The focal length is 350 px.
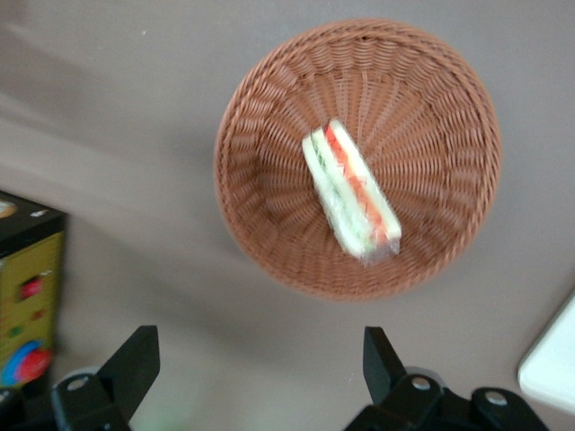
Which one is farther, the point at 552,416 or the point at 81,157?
the point at 552,416

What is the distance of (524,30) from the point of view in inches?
13.83

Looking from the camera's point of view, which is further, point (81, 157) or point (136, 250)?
point (136, 250)

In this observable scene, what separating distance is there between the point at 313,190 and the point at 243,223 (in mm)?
89

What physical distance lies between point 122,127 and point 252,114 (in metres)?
0.170

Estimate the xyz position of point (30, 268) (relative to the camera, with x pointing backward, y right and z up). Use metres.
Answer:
(-0.422, -0.316, -0.059)

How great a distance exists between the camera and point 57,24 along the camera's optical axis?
39.3 centimetres

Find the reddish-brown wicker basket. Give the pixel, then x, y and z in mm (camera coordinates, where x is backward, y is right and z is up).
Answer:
(260, 242), at (-412, -34, -27)

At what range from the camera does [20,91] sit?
1.380 feet

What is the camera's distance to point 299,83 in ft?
1.251

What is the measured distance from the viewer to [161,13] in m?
0.379

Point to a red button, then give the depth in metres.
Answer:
[32, 287], 0.436 metres

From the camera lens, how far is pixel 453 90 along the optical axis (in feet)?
1.125

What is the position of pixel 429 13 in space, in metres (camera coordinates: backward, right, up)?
(-0.355, 0.143, 0.212)

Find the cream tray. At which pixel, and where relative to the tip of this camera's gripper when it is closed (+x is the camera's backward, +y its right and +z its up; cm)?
(552, 368), offset (-30.4, 36.6, -14.7)

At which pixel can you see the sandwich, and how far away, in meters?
[350, 202], 0.324 meters

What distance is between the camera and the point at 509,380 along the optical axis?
0.482 metres

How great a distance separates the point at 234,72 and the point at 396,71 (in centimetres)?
17.7

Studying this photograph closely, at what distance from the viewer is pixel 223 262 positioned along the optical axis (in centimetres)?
46.8

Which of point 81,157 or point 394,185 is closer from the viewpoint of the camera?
point 394,185

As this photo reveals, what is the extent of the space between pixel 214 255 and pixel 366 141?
9.55 inches
